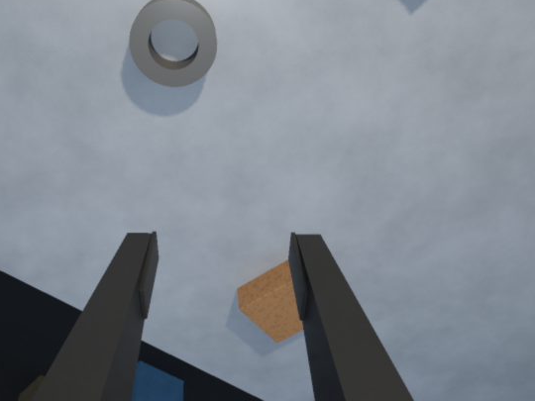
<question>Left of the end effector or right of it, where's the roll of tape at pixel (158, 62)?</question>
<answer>left</answer>
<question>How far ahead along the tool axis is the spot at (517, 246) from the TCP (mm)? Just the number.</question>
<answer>219</answer>
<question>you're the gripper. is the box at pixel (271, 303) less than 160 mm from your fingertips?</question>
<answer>no</answer>
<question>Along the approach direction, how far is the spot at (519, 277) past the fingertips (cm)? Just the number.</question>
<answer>22.1</answer>
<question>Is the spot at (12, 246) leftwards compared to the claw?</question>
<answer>yes</answer>
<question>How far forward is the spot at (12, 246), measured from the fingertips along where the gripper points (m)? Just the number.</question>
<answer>0.193</answer>
